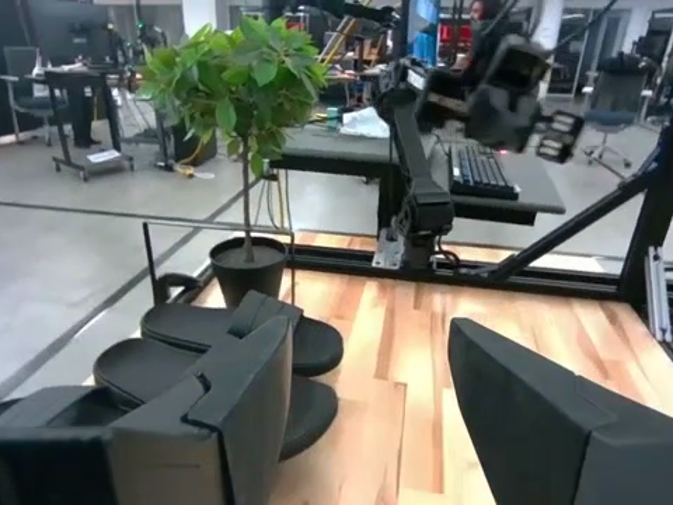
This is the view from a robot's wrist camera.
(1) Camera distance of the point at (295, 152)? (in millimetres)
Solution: approx. 1412 millimetres
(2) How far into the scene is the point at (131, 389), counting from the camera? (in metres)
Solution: approx. 0.521 metres
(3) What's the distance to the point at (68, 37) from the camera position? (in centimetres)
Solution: approx. 390.0 centimetres
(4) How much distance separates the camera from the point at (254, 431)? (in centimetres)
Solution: approx. 7.2 centimetres
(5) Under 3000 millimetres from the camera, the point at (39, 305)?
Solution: yes
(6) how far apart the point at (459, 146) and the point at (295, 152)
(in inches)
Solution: approx. 21.2 inches
